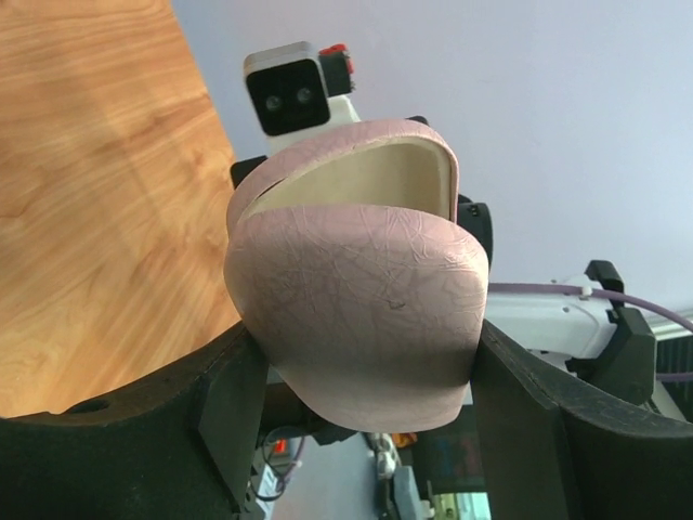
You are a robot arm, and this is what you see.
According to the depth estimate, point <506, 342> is 11.4 cm from the camera.
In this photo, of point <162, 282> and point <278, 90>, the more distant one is point <162, 282>.
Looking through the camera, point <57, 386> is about 29.8 cm away.
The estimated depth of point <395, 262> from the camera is 9.9 cm.
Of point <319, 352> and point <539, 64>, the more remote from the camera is point <539, 64>.
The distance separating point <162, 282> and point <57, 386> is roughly 14.0 cm.
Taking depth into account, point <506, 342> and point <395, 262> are 3.8 cm apart.
